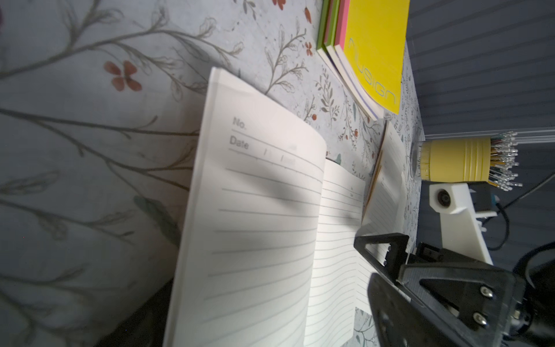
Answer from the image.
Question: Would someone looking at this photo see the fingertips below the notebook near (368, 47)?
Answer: yes

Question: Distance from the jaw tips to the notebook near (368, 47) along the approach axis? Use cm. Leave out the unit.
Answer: 19.1

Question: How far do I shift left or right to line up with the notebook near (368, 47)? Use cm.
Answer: right: 10.3

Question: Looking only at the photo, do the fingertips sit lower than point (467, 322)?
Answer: no

